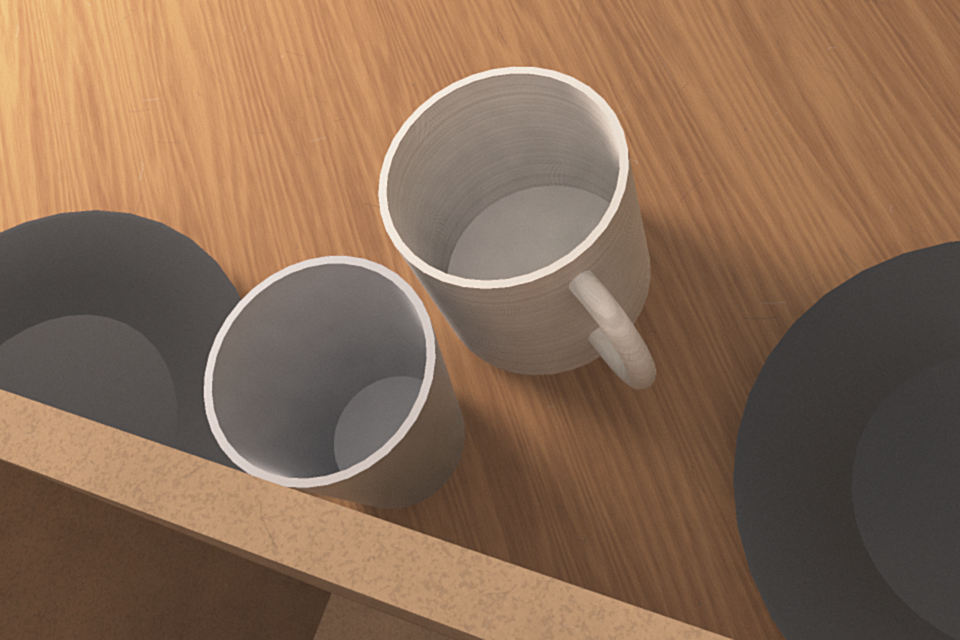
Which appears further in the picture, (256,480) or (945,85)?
(945,85)

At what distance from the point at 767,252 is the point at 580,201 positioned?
8.3 centimetres

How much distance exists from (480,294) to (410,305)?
2.5 centimetres

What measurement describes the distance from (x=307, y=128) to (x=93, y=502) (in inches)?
11.10

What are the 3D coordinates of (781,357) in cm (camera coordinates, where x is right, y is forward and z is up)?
(11.4, 37.7, -1.4)

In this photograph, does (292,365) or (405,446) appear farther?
(292,365)

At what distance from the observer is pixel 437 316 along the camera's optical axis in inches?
17.20

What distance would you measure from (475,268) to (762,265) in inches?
4.77

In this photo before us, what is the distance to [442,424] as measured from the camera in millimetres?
360

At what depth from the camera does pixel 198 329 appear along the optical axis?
0.45 m

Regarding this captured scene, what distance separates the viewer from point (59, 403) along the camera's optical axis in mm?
462

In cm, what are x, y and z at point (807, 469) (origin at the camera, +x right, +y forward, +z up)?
(11.9, 36.3, -5.4)

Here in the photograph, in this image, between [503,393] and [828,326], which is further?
[503,393]

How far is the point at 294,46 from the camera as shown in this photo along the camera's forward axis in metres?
0.52

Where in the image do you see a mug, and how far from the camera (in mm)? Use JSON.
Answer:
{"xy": [518, 212], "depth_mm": 443}

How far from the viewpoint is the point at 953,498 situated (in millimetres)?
353

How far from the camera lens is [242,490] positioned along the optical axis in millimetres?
182

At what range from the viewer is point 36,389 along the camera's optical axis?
469mm
